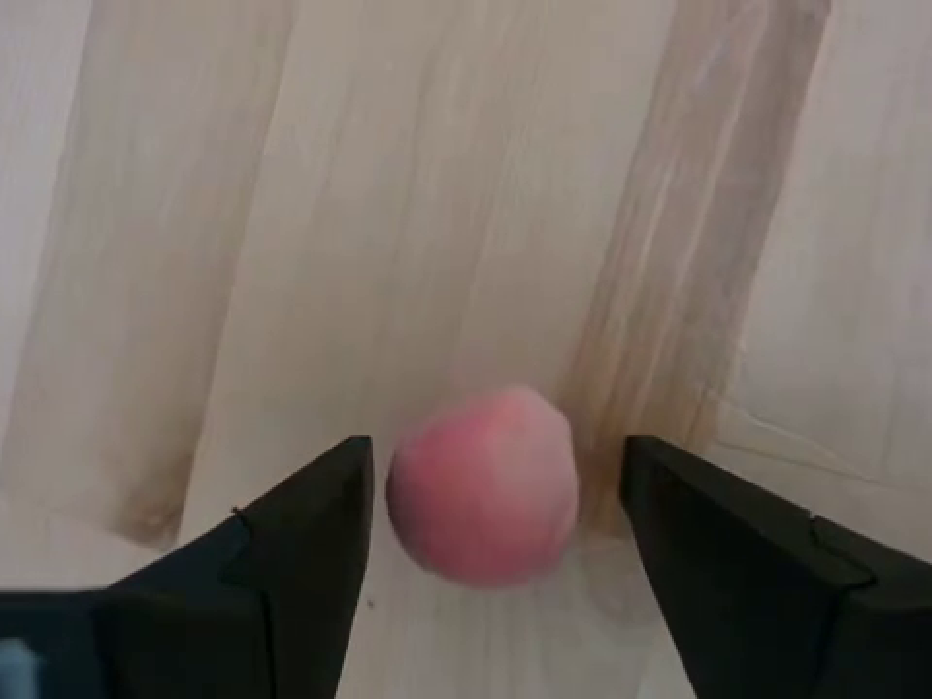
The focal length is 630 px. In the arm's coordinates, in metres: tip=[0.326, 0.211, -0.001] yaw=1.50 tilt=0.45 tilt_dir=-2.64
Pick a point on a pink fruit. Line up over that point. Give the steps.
Pink fruit: at (484, 474)
Going straight down, the gripper lands at: (498, 459)
Gap right in the image ≈ -0.001 m
Gap up in the image ≈ -0.001 m
Image right, in the arm's axes = (cos(yaw), sin(yaw)) = (cos(1.50), sin(1.50)) = (0.071, 0.997)
Image up, in the arm's axes = (-sin(yaw), cos(yaw)) = (-0.997, 0.071)
Move = gap right · image right + gap up · image up = -0.001 · (0.071, 0.997) + (-0.001) · (-0.997, 0.071) = (0.001, -0.001) m
Goal = tip + move = (0.326, 0.211) + (0.001, -0.001) = (0.327, 0.210) m
Length of the move = √(0.001² + (-0.001)²) = 0.001 m
Already lined up (within 0.02 m)? 0.001 < 0.02, so yes
